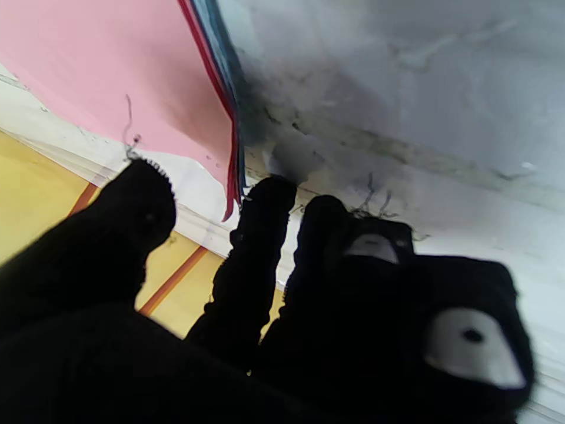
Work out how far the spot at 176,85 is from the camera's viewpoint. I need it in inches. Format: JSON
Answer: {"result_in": 4.3}
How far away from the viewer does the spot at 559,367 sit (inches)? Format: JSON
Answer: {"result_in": 6.8}
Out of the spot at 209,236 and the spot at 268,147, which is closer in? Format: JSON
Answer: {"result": "spot at 268,147"}
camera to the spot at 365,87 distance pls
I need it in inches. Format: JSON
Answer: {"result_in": 3.0}
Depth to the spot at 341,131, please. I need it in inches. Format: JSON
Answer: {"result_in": 3.6}
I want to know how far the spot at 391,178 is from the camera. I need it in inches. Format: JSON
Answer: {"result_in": 3.9}
